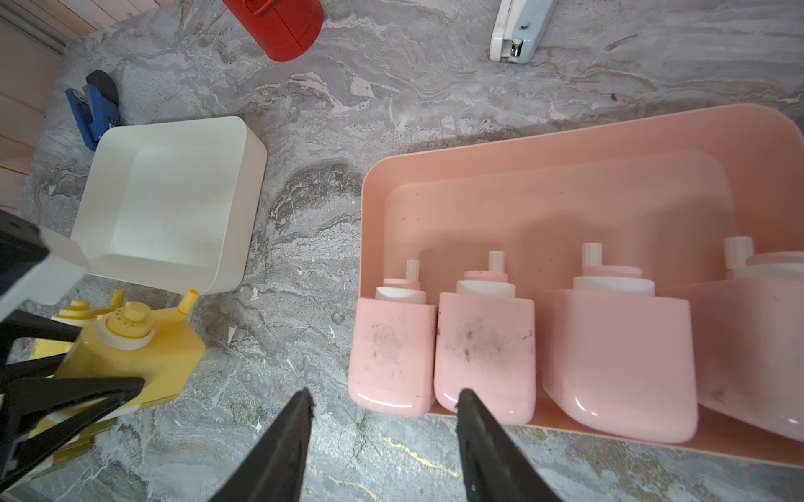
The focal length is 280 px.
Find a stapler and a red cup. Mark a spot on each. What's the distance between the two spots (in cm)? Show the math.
Stapler: at (523, 16), depth ≈ 23.6 cm
Red cup: at (283, 23), depth ≈ 31.4 cm
Offset in the image plane ≈ 23.6 cm
Depth offset = 31.4 - 23.6 = 7.8 cm
Straight-line distance = sqrt(offset in the image plane^2 + depth offset^2) = sqrt(23.6^2 + 7.8^2) = 24.9 cm
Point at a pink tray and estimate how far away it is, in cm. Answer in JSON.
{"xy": [654, 187], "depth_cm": 20.9}
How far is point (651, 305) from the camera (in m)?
0.14
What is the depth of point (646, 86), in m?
0.22
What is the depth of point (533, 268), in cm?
22.5
